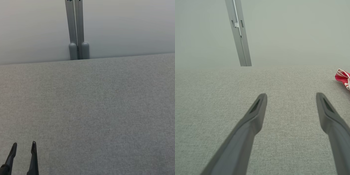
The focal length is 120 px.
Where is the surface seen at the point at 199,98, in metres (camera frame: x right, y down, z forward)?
(-0.147, 0.026, 0.324)

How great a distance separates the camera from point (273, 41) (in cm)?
71.5

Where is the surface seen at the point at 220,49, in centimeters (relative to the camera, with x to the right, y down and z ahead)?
(-24.6, -23.2, 80.0)

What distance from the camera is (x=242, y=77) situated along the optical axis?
1.298 feet

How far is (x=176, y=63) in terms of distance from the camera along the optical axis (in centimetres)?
91.3

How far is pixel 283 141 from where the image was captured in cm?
19.8

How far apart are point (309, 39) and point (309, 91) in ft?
1.618

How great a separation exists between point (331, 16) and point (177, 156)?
0.778m

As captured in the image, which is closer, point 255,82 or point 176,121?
point 176,121

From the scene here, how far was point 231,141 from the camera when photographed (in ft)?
0.227

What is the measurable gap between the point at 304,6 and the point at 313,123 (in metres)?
0.620

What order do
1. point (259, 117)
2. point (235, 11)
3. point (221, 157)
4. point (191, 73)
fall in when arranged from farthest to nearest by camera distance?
point (235, 11), point (191, 73), point (259, 117), point (221, 157)

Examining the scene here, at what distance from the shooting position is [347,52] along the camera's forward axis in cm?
65.6

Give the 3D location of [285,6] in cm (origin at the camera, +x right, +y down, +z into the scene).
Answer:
(11.5, -41.5, 60.8)

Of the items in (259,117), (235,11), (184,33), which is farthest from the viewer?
(184,33)

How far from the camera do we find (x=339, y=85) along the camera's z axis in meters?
0.301

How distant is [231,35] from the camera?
74.3 centimetres

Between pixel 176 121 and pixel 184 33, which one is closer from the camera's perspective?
pixel 176 121

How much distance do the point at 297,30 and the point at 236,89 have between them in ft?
1.696

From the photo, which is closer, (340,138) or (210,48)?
(340,138)

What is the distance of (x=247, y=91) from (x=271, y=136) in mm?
144

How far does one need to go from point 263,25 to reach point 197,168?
2.209 ft

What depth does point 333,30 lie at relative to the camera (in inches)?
24.15
